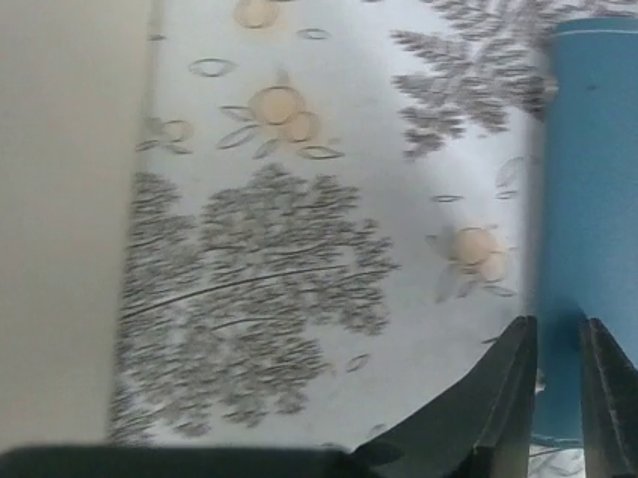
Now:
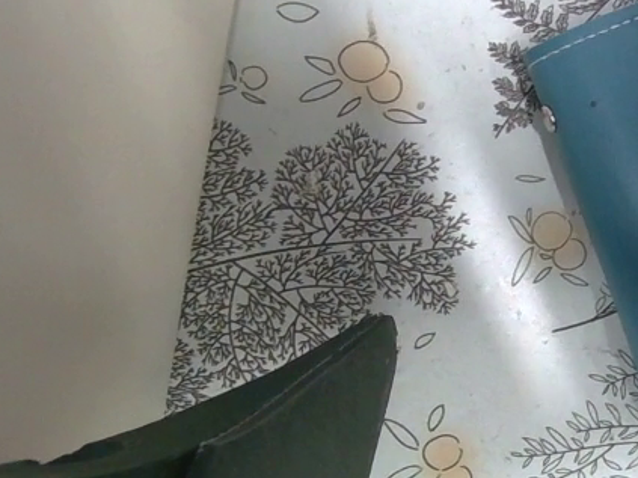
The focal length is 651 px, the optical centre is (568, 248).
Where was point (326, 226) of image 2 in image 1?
[255, 262]
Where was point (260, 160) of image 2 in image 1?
[187, 206]
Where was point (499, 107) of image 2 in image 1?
[409, 135]
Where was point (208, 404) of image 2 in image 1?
on the gripper
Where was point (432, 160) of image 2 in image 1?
[349, 190]
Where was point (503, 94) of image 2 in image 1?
[412, 122]
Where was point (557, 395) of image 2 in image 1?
hidden
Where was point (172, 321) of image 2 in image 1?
[108, 363]
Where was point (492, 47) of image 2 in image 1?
[396, 80]
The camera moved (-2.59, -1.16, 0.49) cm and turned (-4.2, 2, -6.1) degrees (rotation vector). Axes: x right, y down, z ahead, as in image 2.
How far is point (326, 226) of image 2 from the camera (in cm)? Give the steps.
Same point in image 1: (255, 262)
Lens distortion: small
Corrected for the turn = (255, 262) rotated by (4.2, -2, 6.1) degrees = (228, 179)
Parallax in x = 228 - 326 = -98 px
Pixels from centre = 228 - 568 = -340 px
Depth = (focal length * move right - pixels from centre * move ahead) / parallax = (651 * (-2.59) - (-340) * 0.49) / (-98) = (-1686.09 - (-166.6)) / (-98) = -1519.49 / (-98) = 15.5 cm
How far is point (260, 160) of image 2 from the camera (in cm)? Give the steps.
Same point in image 1: (187, 206)
Lens distortion: small
Corrected for the turn = (187, 206) rotated by (4.2, -2, 6.1) degrees = (161, 114)
Parallax in x = 161 - 260 = -99 px
Pixels from centre = 161 - 568 = -407 px
Depth = (focal length * move right - pixels from centre * move ahead) / parallax = (651 * (-2.59) - (-407) * 0.49) / (-99) = (-1686.09 - (-199.43)) / (-99) = -1486.66 / (-99) = 15.0 cm
